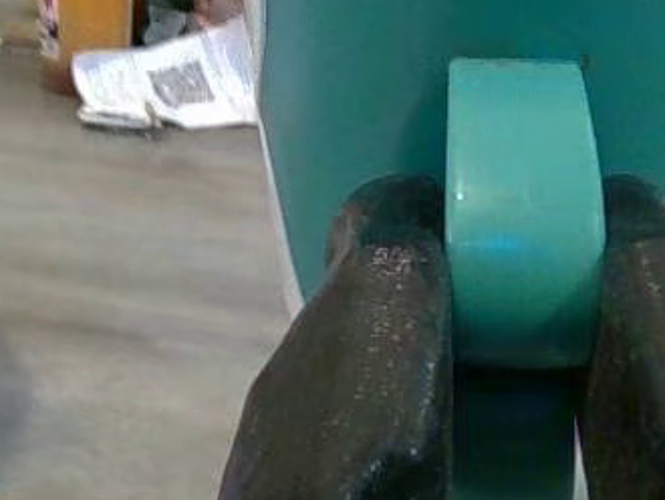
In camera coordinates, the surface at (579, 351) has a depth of 0.08m.
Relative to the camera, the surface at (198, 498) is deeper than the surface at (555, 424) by 0.16m.
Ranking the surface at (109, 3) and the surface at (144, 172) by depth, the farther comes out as the surface at (109, 3).
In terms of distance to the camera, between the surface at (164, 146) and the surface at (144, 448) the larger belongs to the surface at (164, 146).
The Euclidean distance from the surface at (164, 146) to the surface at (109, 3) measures 0.11m.
